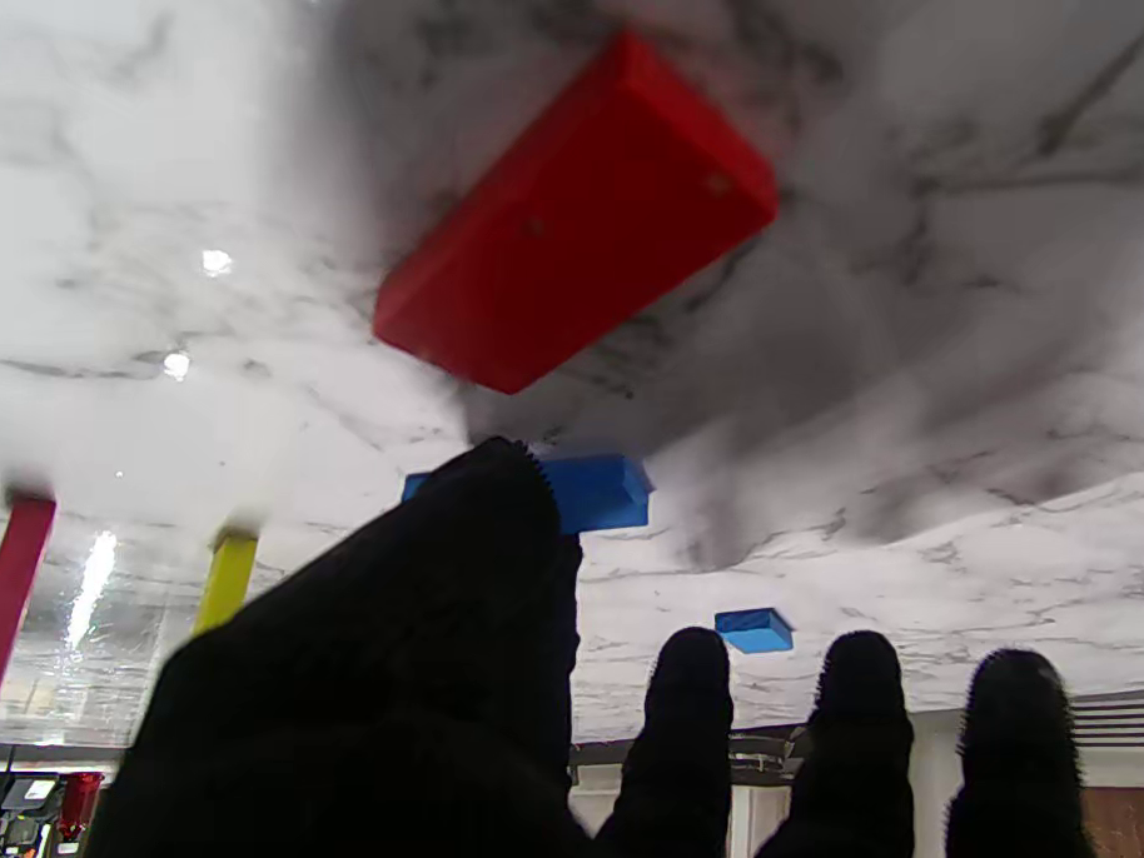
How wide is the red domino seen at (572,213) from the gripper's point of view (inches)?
Maybe 0.8 inches.

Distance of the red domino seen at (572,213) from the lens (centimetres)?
Somewhere near 6.2 centimetres.

